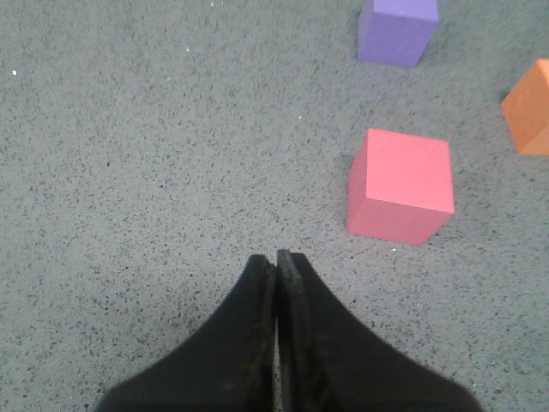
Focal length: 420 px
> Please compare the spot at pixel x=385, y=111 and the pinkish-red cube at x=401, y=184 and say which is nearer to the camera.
The pinkish-red cube at x=401, y=184
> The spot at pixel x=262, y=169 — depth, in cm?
35.9 centimetres
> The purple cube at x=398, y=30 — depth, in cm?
40.2 centimetres
